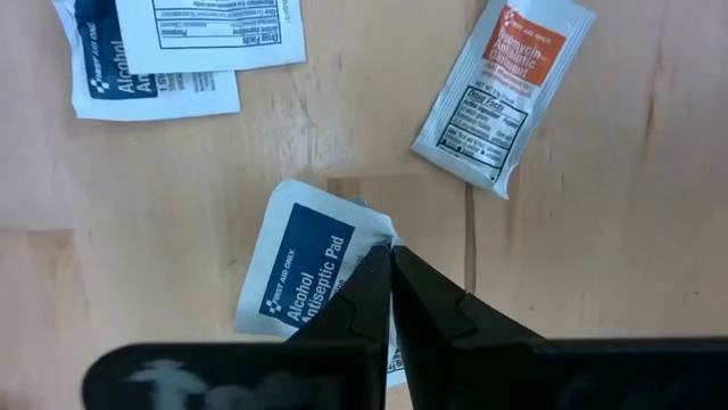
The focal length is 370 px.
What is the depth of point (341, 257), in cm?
12.4
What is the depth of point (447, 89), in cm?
11.8
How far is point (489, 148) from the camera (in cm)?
12.4
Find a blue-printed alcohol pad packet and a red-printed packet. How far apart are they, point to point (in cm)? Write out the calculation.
Blue-printed alcohol pad packet: at (298, 283), depth: about 12.7 cm
Red-printed packet: at (503, 91), depth: about 11.7 cm
Difference across the image: about 9.2 cm
Depth difference = 12.7 - 11.7 = 1.0 cm
Total distance = sqrt(difference across the image^2 + depth difference^2) = sqrt(9.2^2 + 1.0^2) = 9.3 cm
